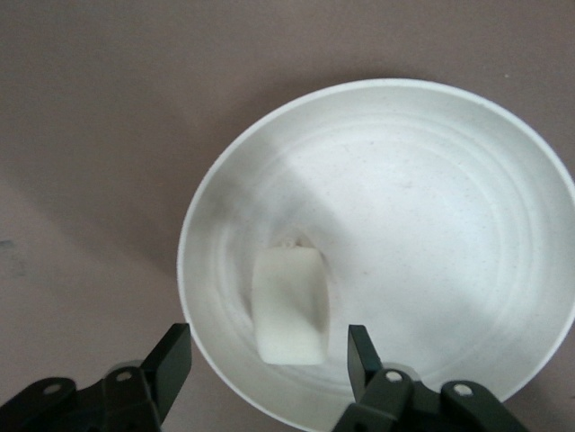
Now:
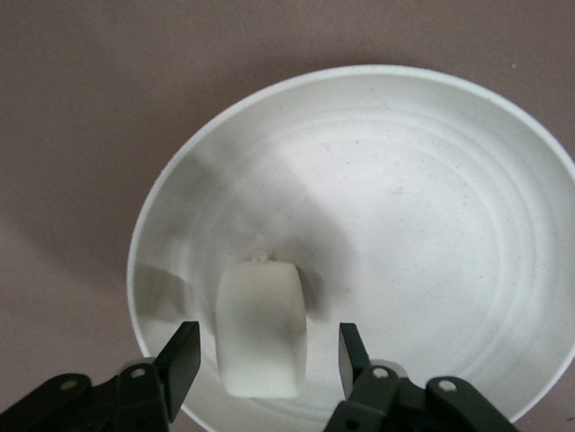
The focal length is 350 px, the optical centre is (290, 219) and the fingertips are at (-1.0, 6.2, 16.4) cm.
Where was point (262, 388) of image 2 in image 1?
[291, 356]
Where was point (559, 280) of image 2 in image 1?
[553, 262]
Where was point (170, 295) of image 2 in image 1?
[212, 275]
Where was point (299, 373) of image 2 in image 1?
[324, 342]
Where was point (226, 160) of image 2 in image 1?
[260, 160]
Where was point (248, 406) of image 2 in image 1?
[278, 372]
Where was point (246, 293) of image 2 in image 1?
[278, 272]
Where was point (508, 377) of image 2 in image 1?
[510, 352]
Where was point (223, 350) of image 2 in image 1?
[258, 320]
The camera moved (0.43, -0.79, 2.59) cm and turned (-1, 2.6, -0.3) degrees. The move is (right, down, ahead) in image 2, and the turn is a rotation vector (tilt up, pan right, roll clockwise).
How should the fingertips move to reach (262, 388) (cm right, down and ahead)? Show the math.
Match in image 1: (291, 356)
Lens distortion: small
With the camera's turn undone = (291, 356) rotated by (1, -2.6, 0.3) degrees = (274, 349)
Disparity in y = 349 - 388 = -39 px
Pixels from centre = 349 - 219 = 130 px
Depth = (focal length × move down - pixels from centre × move ahead) / disparity = (350 × (-0.79) - 130 × 2.59) / (-39) = (-276.5 - 336.7) / (-39) = -613.2 / (-39) = 15.7 cm
Right of the camera = (x - centre x) × depth / focal length = (262 - 290) × 15.7 / 350 = -1.3 cm
Down from the camera = (y - centre y) × depth / focal length = (388 - 219) × 15.7 / 350 = 7.6 cm
From the fingertips = (right, down, depth) - fingertips = (-1.3, 7.6, 15.7) - (-1.0, 6.2, 16.4) = (-0.3, 1.4, -0.7) cm
Between the fingers? maybe
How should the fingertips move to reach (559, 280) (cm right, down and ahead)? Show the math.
Match in image 1: (553, 262)
Lens distortion: small
With the camera's turn undone = (553, 262) rotated by (1, -2.6, 0.3) degrees = (528, 256)
Disparity in x = 528 - 559 = -31 px
Pixels from centre = 528 - 290 = 238 px
Depth = (focal length × move right - pixels from centre × move ahead) / disparity = (350 × 0.43 - 238 × 2.59) / (-31) = (150.5 - 616.42) / (-31) = -465.92 / (-31) = 15.0 cm
Right of the camera ≈ 11.7 cm
Down from the camera ≈ 2.6 cm
From the fingertips = (right, down, depth) - fingertips = (11.7, 2.6, 15.0) - (-1.0, 6.2, 16.4) = (12.7, -3.6, -1.4) cm
Between the fingers? no
